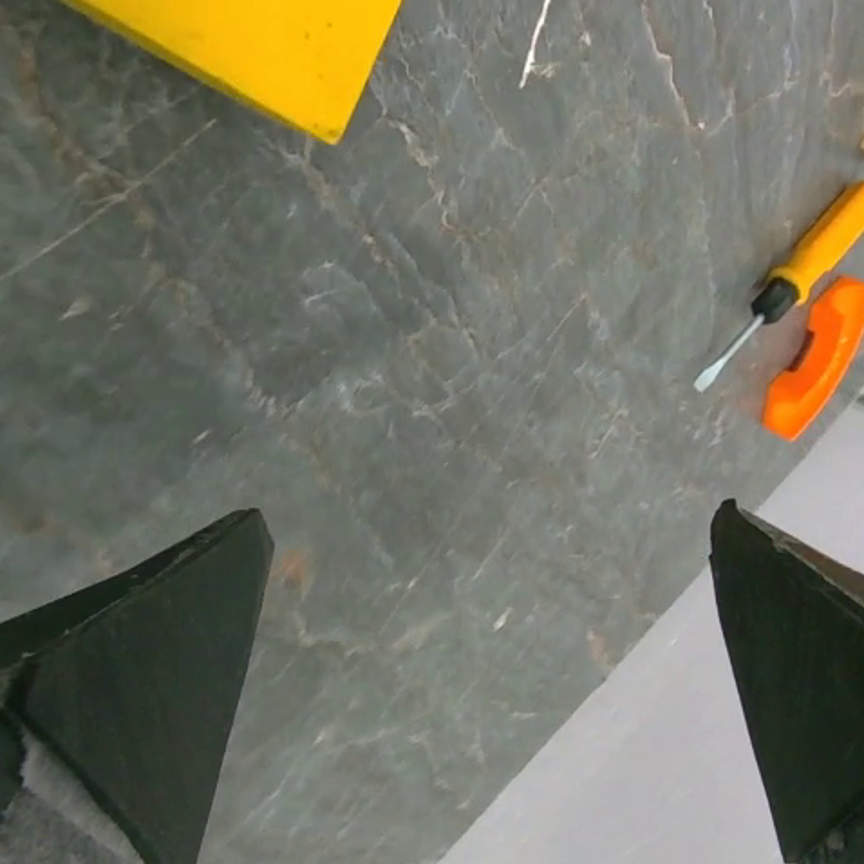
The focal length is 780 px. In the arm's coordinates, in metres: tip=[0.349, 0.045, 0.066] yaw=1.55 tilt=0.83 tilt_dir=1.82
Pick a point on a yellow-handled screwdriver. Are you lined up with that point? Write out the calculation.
Yellow-handled screwdriver: at (852, 212)
Spot straight below the gripper: (305, 398)
Offset right in the image: about 0.270 m
Offset up in the image: about -0.033 m, ignoring height (the point only appears above the landing spot because of the viewpoint)
Image right, in the arm's axes = (cos(yaw), sin(yaw)) = (cos(1.55), sin(1.55)) = (0.021, 1.000)
Image up, in the arm's axes = (-sin(yaw), cos(yaw)) = (-1.000, 0.021)
Move = offset right * image right + offset up * image up = 0.270 * (0.021, 1.000) + (-0.033) * (-1.000, 0.021) = (0.039, 0.269) m
Goal = tip + move = (0.349, 0.045) + (0.039, 0.269) = (0.388, 0.314) m
Distance to move = sqrt(0.039^2 + 0.269^2) = 0.272 m
Lined up (within 0.02 m)? 0.272 >= 0.02, so no
